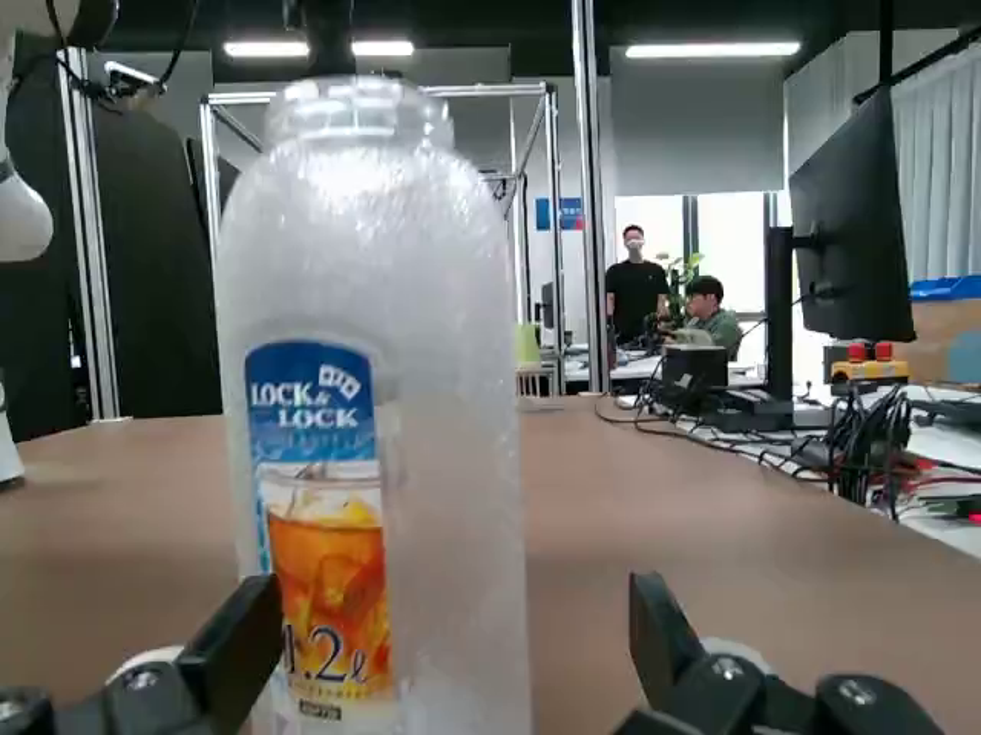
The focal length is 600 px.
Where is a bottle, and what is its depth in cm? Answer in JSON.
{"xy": [362, 267], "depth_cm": 14.7}
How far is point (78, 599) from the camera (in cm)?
40.0
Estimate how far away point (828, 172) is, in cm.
91.2
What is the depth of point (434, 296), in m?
0.154
